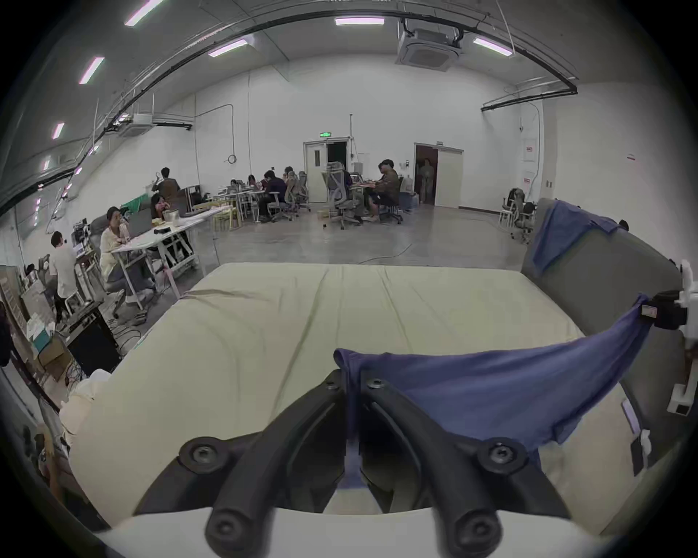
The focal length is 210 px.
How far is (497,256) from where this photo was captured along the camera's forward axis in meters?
2.620

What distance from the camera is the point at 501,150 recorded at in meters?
4.997

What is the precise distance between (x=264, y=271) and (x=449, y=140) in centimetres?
707.1

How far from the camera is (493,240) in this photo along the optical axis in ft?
10.996

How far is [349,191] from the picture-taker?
3409mm

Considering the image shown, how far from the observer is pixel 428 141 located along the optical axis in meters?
5.279

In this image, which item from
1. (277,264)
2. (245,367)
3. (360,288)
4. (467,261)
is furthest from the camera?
(467,261)

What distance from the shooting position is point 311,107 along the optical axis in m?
4.937

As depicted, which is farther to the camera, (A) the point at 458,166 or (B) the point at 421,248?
(A) the point at 458,166

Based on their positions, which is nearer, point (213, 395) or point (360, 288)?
point (213, 395)

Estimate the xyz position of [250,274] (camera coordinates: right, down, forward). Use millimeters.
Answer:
(-532, -28, 1034)

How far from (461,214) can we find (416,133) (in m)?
2.906

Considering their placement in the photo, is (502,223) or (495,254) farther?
(502,223)

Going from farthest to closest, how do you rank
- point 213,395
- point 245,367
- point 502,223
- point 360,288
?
point 502,223
point 360,288
point 245,367
point 213,395

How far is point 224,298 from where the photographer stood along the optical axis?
2.735 feet

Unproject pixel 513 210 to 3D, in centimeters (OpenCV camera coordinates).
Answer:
(447.1, -188.2, 429.9)

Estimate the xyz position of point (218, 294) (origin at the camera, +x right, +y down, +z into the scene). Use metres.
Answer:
(-0.624, 0.069, 0.861)

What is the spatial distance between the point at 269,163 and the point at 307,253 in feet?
17.146

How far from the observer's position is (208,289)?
2.921 ft

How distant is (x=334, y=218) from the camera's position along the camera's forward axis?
3879 millimetres

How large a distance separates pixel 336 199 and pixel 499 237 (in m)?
3.416

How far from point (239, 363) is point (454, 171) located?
24.456ft

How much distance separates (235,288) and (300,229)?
9.548 feet
